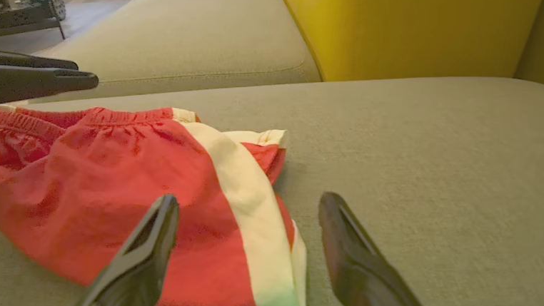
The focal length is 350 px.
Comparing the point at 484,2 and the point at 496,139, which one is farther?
the point at 484,2

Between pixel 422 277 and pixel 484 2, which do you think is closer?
pixel 422 277

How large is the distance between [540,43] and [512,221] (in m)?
0.484

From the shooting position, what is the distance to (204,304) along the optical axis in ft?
0.558

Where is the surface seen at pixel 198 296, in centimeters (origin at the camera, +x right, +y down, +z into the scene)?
(-3.8, 7.3, 17.4)

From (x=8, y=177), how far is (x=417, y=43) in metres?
0.577

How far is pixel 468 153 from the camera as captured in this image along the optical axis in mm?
312

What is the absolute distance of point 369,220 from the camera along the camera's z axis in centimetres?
24.2

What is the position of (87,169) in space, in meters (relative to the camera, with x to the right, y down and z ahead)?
(-0.119, 0.010, 0.218)

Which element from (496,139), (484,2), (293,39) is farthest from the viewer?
(293,39)

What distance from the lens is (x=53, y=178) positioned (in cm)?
21.2

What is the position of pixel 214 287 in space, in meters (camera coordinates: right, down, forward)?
(-0.030, 0.069, 0.177)

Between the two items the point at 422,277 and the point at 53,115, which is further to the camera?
the point at 53,115

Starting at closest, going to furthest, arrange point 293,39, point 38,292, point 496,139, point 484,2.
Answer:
point 38,292 < point 496,139 < point 484,2 < point 293,39

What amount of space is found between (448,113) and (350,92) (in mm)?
106

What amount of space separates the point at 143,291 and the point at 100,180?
15.9 centimetres

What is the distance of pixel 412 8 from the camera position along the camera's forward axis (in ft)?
1.833

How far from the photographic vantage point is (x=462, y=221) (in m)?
0.243

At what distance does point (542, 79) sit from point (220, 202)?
2.013 feet

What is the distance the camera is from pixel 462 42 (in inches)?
23.18

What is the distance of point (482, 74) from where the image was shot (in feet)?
2.038

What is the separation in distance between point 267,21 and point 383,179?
0.671 metres

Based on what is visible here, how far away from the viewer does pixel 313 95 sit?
0.419 metres
